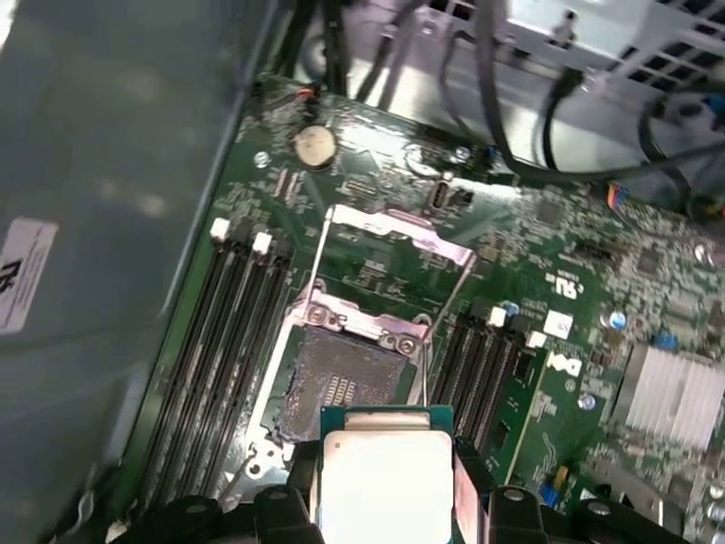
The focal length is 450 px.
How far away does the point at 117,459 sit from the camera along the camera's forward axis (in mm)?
217

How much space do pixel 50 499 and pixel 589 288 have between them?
0.840 feet

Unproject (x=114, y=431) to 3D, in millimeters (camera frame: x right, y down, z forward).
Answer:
(-117, 74, 212)

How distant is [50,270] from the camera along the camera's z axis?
123 mm

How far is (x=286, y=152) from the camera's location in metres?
0.225

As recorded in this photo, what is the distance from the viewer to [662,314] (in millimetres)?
230

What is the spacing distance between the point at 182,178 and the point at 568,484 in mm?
223

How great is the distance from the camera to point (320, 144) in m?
0.220

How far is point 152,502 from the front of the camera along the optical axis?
216mm

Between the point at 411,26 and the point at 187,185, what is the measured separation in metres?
0.148

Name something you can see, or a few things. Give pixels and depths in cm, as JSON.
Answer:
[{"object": "cpu", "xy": [385, 482], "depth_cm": 14.3}]

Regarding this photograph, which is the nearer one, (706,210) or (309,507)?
(309,507)

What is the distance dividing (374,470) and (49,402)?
108mm

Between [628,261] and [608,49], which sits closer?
[608,49]

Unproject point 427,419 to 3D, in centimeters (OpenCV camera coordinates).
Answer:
(2.3, 4.8, 15.2)

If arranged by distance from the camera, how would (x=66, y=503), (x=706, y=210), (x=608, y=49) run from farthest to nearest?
(x=706, y=210), (x=66, y=503), (x=608, y=49)

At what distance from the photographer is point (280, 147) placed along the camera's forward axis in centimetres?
22.5

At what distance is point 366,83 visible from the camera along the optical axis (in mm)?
242
